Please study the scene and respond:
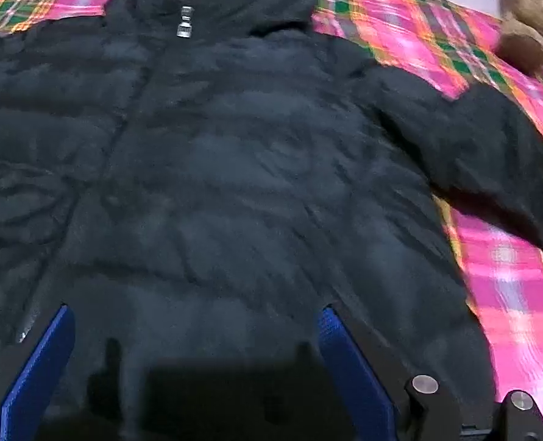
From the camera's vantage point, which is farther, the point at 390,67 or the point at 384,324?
the point at 390,67

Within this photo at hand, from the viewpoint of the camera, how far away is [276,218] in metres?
0.219

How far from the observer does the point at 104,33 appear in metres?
0.348

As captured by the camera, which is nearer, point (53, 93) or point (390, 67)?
point (53, 93)

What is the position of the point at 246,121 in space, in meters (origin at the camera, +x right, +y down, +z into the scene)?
(-0.018, -0.075, 0.279)

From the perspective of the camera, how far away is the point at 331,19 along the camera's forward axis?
0.516 m

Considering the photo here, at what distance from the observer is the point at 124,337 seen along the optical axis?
0.157m

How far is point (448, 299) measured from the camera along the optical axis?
19.6cm

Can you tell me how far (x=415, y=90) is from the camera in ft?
1.065

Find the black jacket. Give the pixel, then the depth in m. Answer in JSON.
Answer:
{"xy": [197, 179], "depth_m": 0.232}

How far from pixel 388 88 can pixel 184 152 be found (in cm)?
19.9

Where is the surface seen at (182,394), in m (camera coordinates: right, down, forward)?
(-0.035, 0.076, 0.146)

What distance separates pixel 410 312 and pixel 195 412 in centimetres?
11.8

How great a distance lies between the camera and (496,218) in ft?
0.939

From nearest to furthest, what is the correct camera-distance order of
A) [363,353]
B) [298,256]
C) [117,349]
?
[363,353], [117,349], [298,256]

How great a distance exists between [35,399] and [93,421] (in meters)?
0.074

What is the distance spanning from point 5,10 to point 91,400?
0.658m

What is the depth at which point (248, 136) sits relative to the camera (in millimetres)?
267
